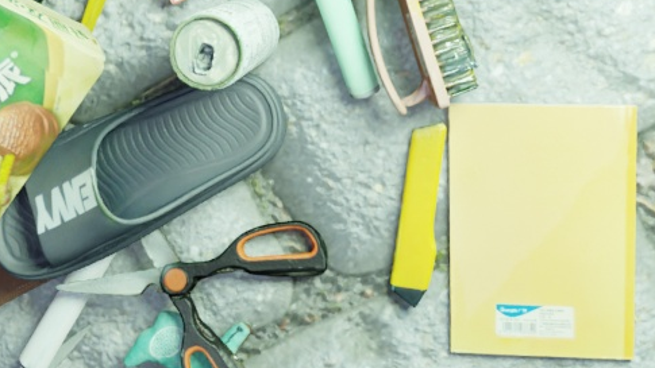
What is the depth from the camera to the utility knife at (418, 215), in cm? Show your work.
Opposite edges: (433, 124), (407, 305)
Physical size across the line of sight ≈ 14.8 cm
Size in pixels = √((433 - 407)² + (305 - 124)²) = 183 px
Focal length ≈ 1240 px
Depth = focal length · physical size / size in pixels = 1240 · 14.8 / 183 = 100.3 cm
